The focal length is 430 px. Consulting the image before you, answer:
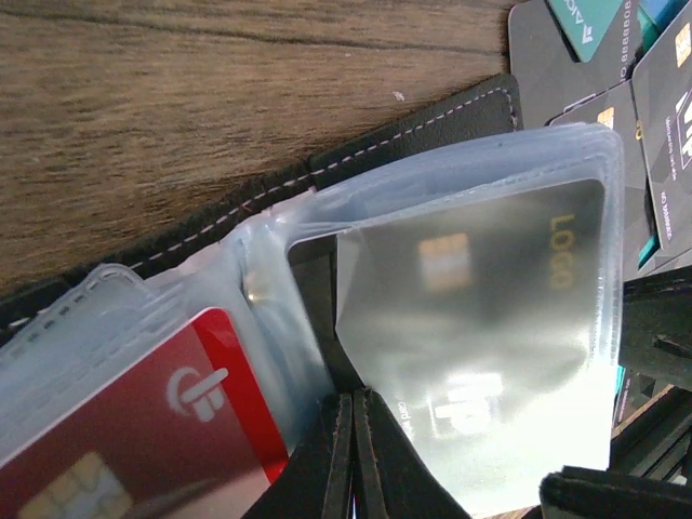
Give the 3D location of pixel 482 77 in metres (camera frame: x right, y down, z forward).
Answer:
(0.030, -0.043, 0.096)

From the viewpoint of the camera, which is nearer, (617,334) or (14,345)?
(14,345)

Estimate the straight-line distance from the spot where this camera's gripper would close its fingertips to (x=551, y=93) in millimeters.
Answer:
96

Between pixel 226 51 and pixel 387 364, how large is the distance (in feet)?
0.207

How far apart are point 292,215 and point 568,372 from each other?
6.6cm

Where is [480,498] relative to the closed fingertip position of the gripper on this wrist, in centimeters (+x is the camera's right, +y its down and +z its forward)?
(3.3, 2.6, 1.4)

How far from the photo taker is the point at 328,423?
0.076m

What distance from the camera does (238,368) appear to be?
0.206ft

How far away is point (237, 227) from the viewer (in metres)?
0.070

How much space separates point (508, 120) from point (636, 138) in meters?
0.067

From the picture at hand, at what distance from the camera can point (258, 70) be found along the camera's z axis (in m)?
0.068

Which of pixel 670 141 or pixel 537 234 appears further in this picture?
pixel 670 141

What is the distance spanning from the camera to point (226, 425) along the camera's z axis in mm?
63

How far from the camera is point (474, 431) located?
0.322 feet

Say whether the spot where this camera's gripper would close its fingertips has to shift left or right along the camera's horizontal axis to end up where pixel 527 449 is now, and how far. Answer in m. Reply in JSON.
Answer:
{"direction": "right", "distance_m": 0.042}

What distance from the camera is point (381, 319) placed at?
8.0 centimetres

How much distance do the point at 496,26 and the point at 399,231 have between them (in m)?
0.058

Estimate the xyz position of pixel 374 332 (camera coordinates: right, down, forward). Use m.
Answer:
(0.005, 0.013, 0.081)

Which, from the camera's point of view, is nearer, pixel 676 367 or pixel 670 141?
pixel 676 367

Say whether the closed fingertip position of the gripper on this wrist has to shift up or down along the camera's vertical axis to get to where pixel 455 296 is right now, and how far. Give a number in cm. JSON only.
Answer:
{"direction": "up", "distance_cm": 2.8}

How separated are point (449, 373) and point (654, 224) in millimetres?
131

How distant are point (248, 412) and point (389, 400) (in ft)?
0.120

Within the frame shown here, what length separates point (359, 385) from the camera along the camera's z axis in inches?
3.44

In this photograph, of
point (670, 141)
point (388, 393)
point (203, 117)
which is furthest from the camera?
point (670, 141)

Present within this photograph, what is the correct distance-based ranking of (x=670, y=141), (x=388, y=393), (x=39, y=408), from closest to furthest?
1. (x=39, y=408)
2. (x=388, y=393)
3. (x=670, y=141)

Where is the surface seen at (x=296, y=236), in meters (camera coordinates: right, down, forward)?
(-0.009, -0.005, 0.071)

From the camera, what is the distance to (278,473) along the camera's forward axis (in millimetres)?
73
